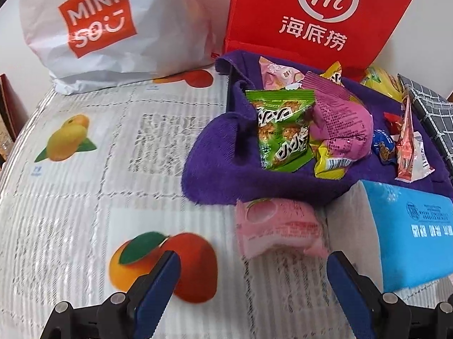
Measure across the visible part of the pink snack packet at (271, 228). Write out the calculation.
Physical size ≈ 6.5 cm
Opposite edges: (235, 228), (323, 228)
Size in pixels = 323 - 235 = 88 px
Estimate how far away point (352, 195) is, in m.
0.157
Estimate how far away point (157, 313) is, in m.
0.078
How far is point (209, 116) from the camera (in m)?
0.221
